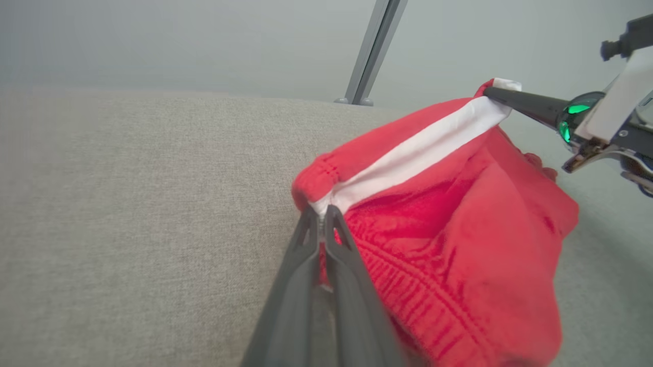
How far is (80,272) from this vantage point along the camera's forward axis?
4.10 inches

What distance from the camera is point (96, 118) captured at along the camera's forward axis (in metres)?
0.178

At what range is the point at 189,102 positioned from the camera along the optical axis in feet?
0.742

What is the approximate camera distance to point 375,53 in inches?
22.28

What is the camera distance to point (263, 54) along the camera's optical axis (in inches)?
19.06

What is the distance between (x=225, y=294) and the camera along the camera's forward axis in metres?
0.114

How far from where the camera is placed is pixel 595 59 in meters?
0.749

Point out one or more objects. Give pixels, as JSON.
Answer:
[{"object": "garment", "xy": [449, 239]}]

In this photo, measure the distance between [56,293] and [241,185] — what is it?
0.098 meters

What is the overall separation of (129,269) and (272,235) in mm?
67

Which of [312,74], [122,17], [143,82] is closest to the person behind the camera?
[122,17]

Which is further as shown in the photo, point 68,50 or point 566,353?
point 68,50

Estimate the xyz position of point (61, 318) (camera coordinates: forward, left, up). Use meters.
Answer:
(0.091, 0.104, -0.049)

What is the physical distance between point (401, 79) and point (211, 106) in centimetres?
54.5

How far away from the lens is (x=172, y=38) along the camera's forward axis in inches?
16.39

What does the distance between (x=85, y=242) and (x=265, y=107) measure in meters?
0.186

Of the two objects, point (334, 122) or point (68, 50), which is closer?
point (334, 122)

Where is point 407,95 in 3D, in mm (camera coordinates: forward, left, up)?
(677, -220, 269)
